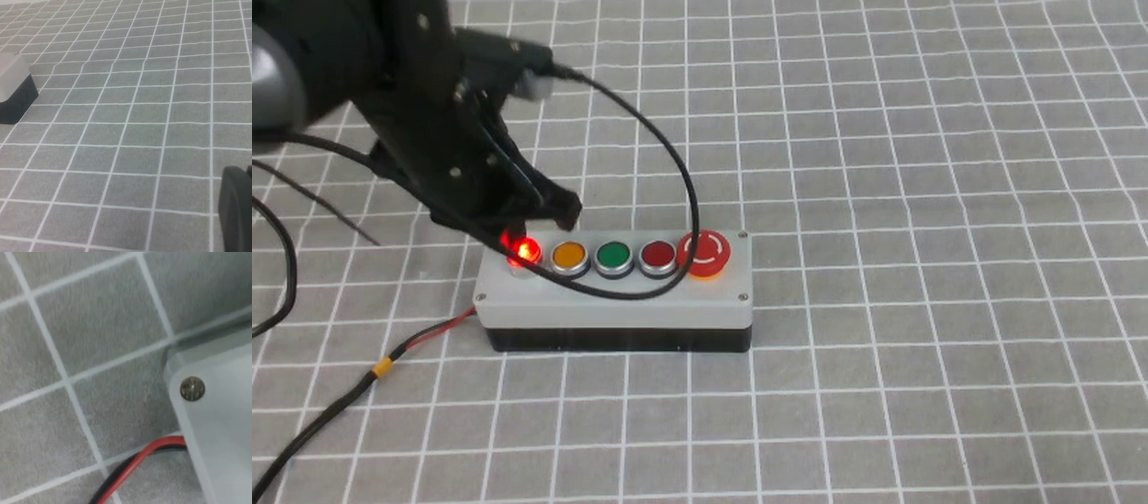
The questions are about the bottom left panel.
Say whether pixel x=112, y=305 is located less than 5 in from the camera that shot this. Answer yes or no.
No

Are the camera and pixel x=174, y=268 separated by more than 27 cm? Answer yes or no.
No

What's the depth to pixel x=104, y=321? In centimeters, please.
The depth is 19.7 cm.

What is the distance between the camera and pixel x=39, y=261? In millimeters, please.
That's 195 mm.

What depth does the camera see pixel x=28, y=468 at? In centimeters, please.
Around 20.7 cm.

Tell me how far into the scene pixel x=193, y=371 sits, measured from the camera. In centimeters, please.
I'd say 13.3 cm.

